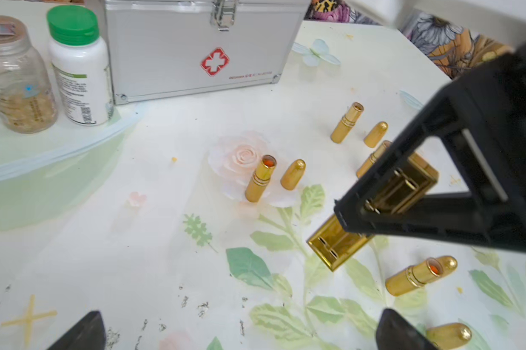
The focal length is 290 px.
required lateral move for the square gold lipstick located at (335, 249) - Right.
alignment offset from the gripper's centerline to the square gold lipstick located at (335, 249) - 5 cm right; 3 cm down.
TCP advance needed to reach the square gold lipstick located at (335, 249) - 7 cm.
